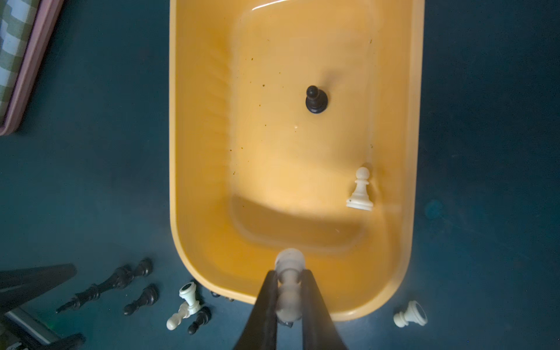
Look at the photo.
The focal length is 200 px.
How far is the box seen at (172,151) in front of your fingers, counting only the gripper's forward direction, in centimeters? Reply in plain English.
Roughly 7.4 centimeters ahead of the tips.
lateral/vertical alignment correction for the box seen at (172,151)
I need it in centimeters. Reply in plain English.
Correction is 8.3 centimeters to the left and 3.6 centimeters up.
Suppose you drive the end effector forward by 20 centimeters. Would you still come up short of the black pawn seen at (316,100)? Answer yes or no.
no
tool tip to the cream pawn seen at (289,262), distance please
I need it in centimeters. Reply in plain English.
Looks like 1.3 centimeters.
The black pawn seen at (316,100), left or right of the fingertips, and how much, in centimeters? Reply in plain English.
Something like 2.7 centimeters to the right.
